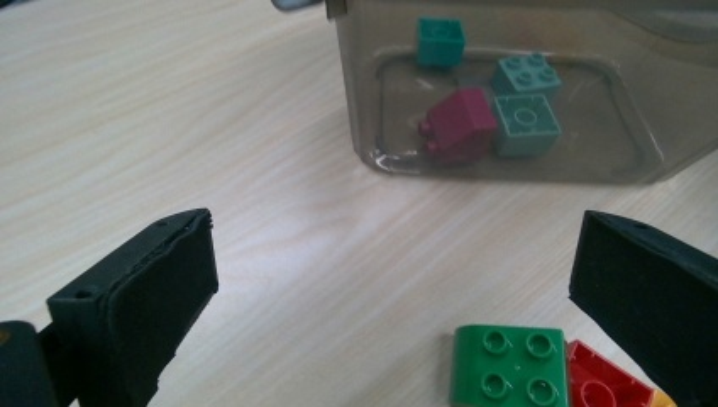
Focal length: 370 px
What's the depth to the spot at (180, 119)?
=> It's 255mm away.
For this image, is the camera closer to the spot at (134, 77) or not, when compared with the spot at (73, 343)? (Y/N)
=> N
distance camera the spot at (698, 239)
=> Close to 205mm.
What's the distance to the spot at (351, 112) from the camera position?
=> 194mm from the camera.
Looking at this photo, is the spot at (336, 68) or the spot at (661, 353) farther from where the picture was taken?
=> It would be the spot at (336, 68).
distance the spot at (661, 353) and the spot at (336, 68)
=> Approximately 261mm.
